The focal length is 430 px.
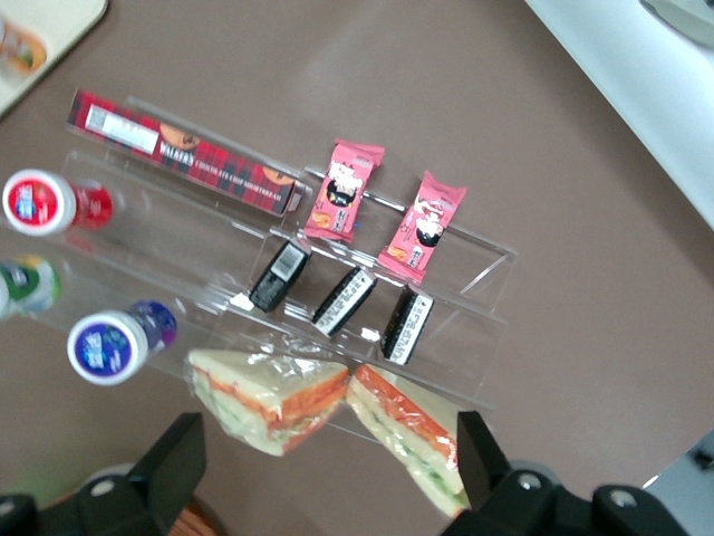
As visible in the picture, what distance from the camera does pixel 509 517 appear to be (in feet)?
0.273

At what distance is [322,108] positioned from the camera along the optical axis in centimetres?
54.3

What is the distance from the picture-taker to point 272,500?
58.4cm

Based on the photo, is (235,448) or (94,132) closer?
(94,132)

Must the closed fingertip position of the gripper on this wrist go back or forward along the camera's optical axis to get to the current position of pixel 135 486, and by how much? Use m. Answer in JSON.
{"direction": "back", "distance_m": 0.051}

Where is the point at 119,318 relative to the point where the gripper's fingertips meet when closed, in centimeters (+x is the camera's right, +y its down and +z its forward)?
(-17.9, -1.4, 17.7)

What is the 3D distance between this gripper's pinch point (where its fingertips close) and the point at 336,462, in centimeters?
47.7

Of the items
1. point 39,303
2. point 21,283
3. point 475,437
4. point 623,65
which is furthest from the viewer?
point 623,65

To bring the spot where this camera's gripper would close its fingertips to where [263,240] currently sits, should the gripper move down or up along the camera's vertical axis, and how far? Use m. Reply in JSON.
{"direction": "up", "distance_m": 0.089}

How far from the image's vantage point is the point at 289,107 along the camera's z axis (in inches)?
21.35

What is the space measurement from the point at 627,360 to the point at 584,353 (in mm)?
62

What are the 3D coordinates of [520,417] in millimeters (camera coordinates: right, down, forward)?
(215, 201, 581)

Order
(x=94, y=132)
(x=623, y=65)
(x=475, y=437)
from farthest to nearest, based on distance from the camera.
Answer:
(x=623, y=65), (x=94, y=132), (x=475, y=437)

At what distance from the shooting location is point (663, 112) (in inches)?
20.64

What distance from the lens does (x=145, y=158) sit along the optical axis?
436mm

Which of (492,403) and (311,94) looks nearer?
(311,94)

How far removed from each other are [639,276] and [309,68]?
51.0 centimetres

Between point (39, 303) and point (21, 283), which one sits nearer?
point (21, 283)

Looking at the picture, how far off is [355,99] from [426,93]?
9.1cm

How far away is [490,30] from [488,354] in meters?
0.417

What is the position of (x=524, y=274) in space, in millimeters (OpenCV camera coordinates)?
(215, 7, 565)

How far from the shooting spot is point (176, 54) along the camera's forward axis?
21.01 inches

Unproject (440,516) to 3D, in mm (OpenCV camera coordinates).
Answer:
(108, 343, 591)

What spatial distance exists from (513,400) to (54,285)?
54.9 centimetres

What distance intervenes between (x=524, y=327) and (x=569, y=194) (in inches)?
7.22

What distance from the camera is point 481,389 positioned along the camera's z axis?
576 mm

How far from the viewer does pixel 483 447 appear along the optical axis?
113 mm
